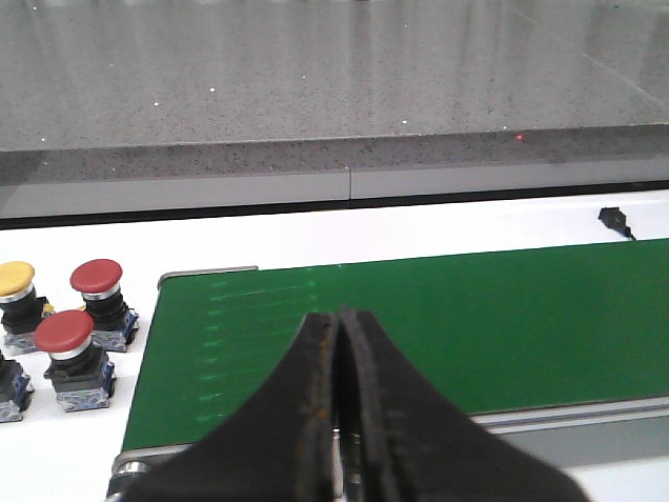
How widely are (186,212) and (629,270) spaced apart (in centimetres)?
45.7

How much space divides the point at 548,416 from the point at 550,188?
384mm

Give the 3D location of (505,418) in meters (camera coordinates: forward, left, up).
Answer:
(0.320, -0.104, -0.101)

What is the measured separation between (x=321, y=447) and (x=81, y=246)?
56.8cm

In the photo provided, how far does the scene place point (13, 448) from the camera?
376 mm

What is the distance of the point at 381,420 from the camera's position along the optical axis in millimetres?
71

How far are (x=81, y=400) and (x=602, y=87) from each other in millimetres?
678

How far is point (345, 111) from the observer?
0.611 meters

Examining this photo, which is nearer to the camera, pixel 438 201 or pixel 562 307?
pixel 562 307

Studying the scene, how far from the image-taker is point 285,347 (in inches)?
13.89

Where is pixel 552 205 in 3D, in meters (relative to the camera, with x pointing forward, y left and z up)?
(0.617, -0.261, 0.054)

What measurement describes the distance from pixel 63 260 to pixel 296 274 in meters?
0.282

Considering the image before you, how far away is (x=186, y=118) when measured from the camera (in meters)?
0.595

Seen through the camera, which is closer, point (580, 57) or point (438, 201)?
point (438, 201)

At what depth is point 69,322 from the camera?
1.212 feet

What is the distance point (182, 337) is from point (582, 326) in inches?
11.14

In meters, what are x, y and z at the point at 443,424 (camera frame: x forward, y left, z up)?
(0.071, -0.015, -0.023)

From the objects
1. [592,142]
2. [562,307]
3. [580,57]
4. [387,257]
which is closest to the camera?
[562,307]

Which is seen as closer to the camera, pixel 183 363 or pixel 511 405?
pixel 511 405

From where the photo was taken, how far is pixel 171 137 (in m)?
0.555

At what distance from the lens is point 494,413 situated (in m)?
0.319

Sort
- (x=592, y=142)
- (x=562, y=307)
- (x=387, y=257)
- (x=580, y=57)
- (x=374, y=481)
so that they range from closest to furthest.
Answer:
(x=374, y=481)
(x=562, y=307)
(x=387, y=257)
(x=592, y=142)
(x=580, y=57)

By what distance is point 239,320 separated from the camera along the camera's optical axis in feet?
1.247
